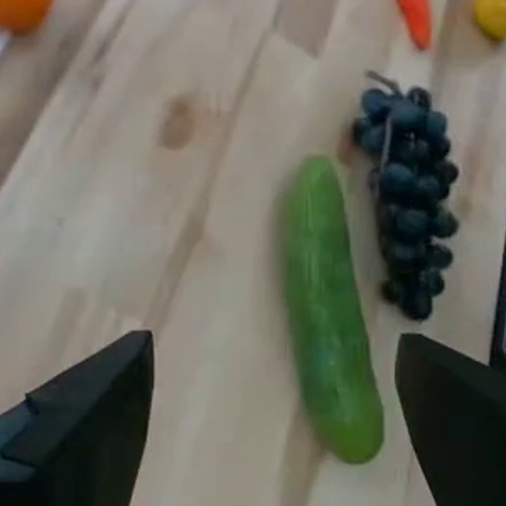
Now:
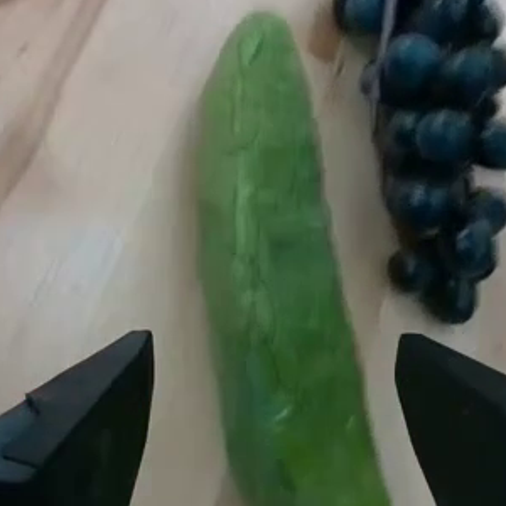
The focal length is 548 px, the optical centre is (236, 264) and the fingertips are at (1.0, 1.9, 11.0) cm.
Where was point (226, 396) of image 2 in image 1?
[301, 355]
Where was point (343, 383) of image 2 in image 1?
[360, 349]
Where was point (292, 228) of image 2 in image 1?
[337, 276]
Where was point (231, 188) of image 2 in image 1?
[307, 254]
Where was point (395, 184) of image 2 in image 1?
[387, 242]
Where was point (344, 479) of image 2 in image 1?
[361, 395]
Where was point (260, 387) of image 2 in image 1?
[322, 349]
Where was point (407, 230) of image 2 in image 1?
[393, 269]
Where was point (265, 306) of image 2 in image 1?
[325, 313]
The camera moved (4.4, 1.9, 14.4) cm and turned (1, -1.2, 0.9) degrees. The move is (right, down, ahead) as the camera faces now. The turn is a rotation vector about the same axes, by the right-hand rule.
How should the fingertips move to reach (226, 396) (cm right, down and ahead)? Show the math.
Same point in image 1: (301, 355)
Lens distortion: small
With the camera's turn undone = (301, 355) rotated by (-1, 1.2, -0.9) degrees = (314, 364)
Parallax in x = 314 - 226 = 88 px
Pixels from centre = 314 - 236 = 78 px
Depth = (focal length * move right - pixels from centre * move ahead) / parallax = (548 * 4.4 - 78 * 14.4) / 88 = (2411.2 - 1123.2) / 88 = 1288 / 88 = 14.6 cm
Right of the camera = (x - centre x) * depth / focal length = (226 - 236) * 14.6 / 548 = -0.3 cm
Down from the camera = (y - centre y) * depth / focal length = (396 - 264) * 14.6 / 548 = 3.5 cm
Offset = (right, down, depth) - fingertips = (-0.3, 3.5, 14.6) - (1.0, 1.9, 11.0) = (-1.3, 1.6, 3.6) cm
Between the fingers? no
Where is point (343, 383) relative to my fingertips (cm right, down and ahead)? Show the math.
Same point in image 1: (360, 349)
Lens distortion: small
With the camera's turn undone = (360, 349) rotated by (-1, 1.2, -0.9) degrees = (374, 357)
Parallax in x = 374 - 343 = 31 px
Pixels from centre = 374 - 236 = 138 px
Depth = (focal length * move right - pixels from centre * move ahead) / parallax = (548 * 4.4 - 138 * 14.4) / 31 = (2411.2 - 1987.2) / 31 = 424 / 31 = 13.7 cm
Right of the camera = (x - centre x) * depth / focal length = (343 - 236) * 13.7 / 548 = 2.7 cm
Down from the camera = (y - centre y) * depth / focal length = (383 - 264) * 13.7 / 548 = 3.0 cm
Offset = (right, down, depth) - fingertips = (2.7, 3.0, 13.7) - (1.0, 1.9, 11.0) = (1.7, 1.1, 2.7) cm
Between the fingers? no
